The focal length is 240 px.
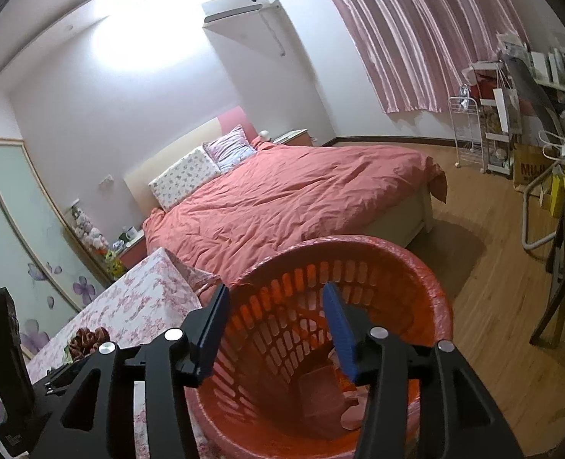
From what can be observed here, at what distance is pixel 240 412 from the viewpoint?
212 millimetres

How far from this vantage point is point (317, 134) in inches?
114.20

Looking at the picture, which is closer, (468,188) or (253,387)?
(253,387)

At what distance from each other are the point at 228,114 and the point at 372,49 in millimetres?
1656

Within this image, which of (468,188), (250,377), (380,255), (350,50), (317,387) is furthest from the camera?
(350,50)

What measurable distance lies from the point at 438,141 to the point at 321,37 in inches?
68.59

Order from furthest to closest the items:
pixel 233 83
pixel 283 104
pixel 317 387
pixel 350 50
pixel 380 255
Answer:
1. pixel 283 104
2. pixel 233 83
3. pixel 350 50
4. pixel 317 387
5. pixel 380 255

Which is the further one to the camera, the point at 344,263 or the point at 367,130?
the point at 367,130

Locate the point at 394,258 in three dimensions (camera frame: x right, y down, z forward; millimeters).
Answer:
(117, 31, 228)

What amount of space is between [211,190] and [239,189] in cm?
45.2

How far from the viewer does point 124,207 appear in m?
2.053

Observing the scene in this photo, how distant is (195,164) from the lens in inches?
83.08

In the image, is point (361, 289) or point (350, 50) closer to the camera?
point (361, 289)

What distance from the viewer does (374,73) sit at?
185.8 cm

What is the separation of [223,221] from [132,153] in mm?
1589

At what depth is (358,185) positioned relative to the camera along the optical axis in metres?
0.876

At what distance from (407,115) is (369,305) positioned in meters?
2.354

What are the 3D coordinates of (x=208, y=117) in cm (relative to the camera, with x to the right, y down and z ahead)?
(-78.2, -119.2, 223.9)

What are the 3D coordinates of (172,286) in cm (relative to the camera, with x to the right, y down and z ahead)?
(-20.8, 10.8, 40.5)

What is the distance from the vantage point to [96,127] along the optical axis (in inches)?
66.17

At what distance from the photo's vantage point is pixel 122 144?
6.170 ft

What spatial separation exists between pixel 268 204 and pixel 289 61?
7.877ft

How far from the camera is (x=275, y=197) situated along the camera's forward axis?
1177 mm
